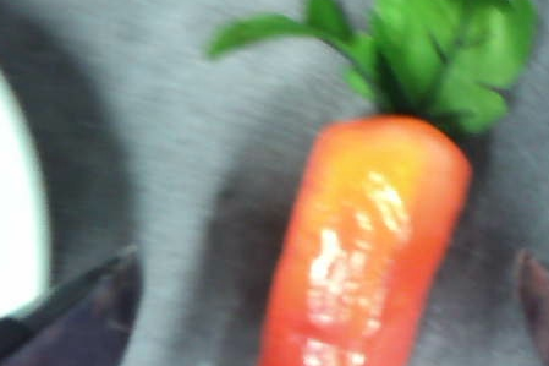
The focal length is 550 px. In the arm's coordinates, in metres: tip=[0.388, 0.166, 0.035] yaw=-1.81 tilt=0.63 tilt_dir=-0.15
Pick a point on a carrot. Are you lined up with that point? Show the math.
Carrot: pixel (358, 260)
Where the gripper would land if lowered straight down: (332, 266)
Offset right in the image ≈ 0.007 m
Offset up in the image ≈ 0.001 m
Image right, in the arm's axes = (cos(yaw), sin(yaw)) = (cos(-1.81), sin(-1.81)) = (-0.237, -0.972)
Image up, in the arm's axes = (-sin(yaw), cos(yaw)) = (0.972, -0.237)
Move = offset right * image right + offset up * image up = 0.007 * (-0.237, -0.972) + 0.001 * (0.972, -0.237) = (-0.001, -0.007) m
Goal = tip + move = (0.388, 0.166) + (-0.001, -0.007) = (0.387, 0.159) m
Distance to move = sqrt((-0.001)^2 + (-0.007)^2) = 0.007 m
Lined up (within 0.02 m)? 0.007 < 0.02, so yes
